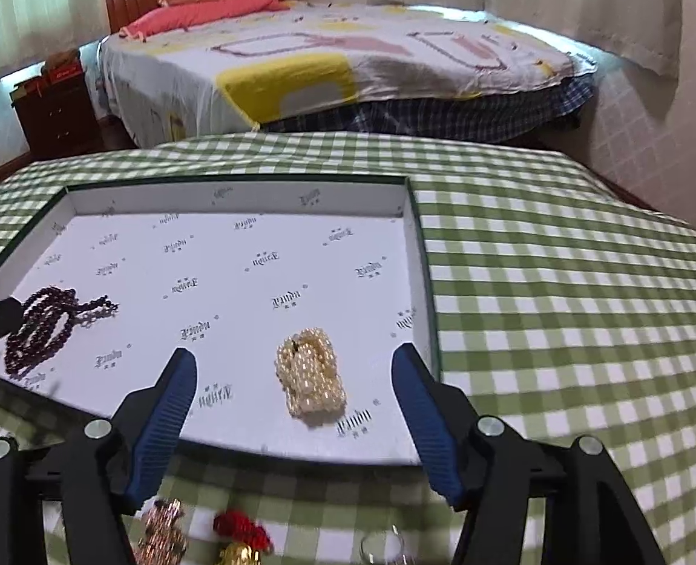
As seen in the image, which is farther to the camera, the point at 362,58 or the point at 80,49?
the point at 80,49

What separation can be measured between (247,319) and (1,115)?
2553 millimetres

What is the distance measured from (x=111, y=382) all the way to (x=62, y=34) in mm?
2407

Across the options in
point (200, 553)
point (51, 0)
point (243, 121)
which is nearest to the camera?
point (200, 553)

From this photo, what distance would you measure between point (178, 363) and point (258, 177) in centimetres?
21.3

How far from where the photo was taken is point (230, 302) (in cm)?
22.7

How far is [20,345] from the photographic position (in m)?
0.179

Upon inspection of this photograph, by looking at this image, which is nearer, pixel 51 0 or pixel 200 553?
pixel 200 553

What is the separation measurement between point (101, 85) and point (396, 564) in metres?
2.512

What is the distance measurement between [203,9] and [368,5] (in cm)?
93.4

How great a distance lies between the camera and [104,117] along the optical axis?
175.2cm

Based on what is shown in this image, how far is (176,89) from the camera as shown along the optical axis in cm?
52.8

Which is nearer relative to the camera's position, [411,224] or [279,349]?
[279,349]

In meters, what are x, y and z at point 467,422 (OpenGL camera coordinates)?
(0.030, -0.034, -0.082)

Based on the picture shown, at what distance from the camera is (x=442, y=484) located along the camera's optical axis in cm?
7.4

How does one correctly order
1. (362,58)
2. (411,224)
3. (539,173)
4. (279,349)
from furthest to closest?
1. (362,58)
2. (539,173)
3. (411,224)
4. (279,349)

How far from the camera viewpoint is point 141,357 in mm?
192

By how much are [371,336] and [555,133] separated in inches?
63.27

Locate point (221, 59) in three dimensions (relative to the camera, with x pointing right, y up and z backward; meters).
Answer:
(-0.197, 0.369, -0.506)

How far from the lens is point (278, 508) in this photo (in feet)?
0.465

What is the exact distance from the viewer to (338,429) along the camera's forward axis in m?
0.171

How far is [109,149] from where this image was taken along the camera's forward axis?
165.2 centimetres

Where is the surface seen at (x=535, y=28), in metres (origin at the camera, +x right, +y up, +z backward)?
(0.814, 0.995, -1.101)
